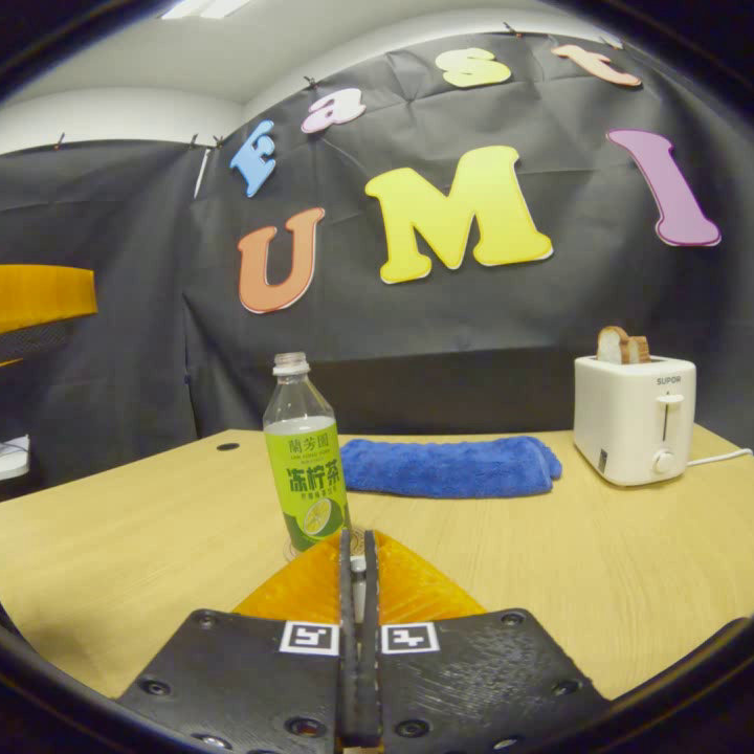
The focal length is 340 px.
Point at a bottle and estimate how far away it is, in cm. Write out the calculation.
Position in the image: (300, 415)
Opposite edges: (269, 456), (337, 443)
Size in the image = sqrt((337 - 269)^2 + (456 - 443)^2) = 69 px
True size: about 6.1 cm
Depth = focal length * true size / size in the image = 340 * 6.1 / 69 = 30.1 cm
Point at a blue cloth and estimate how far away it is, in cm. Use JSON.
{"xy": [509, 467], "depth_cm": 40.9}
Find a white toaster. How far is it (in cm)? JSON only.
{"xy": [635, 396], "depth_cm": 27.5}
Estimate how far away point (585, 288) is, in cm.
45.9
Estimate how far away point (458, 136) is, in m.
0.543
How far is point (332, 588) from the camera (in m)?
0.091
